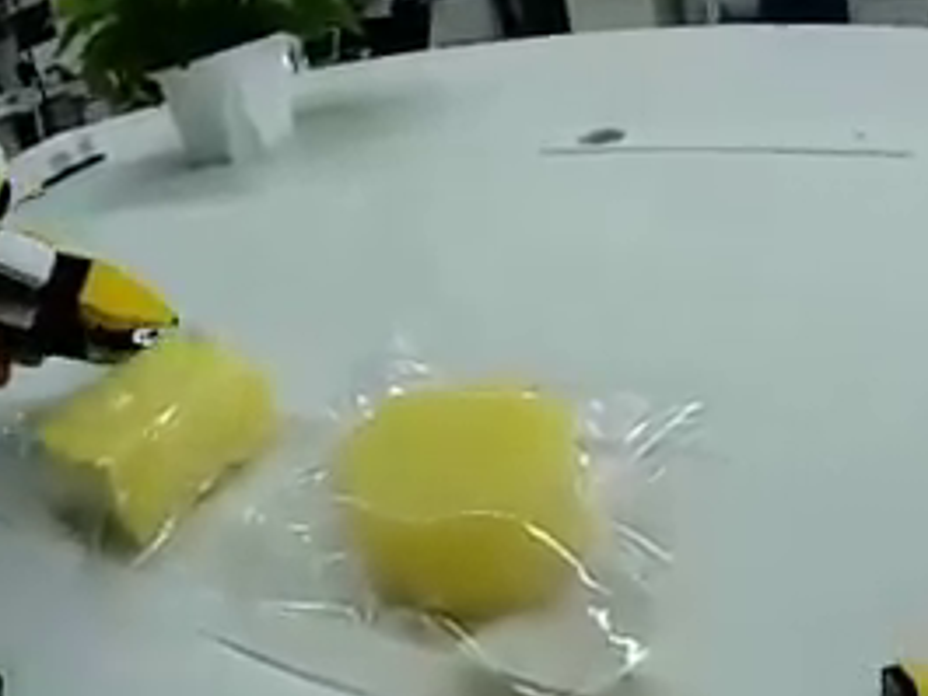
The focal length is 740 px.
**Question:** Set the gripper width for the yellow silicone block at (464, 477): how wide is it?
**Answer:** Approximately 2.9 in.

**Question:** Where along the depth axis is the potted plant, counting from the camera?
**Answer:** It's 27.3 in away.

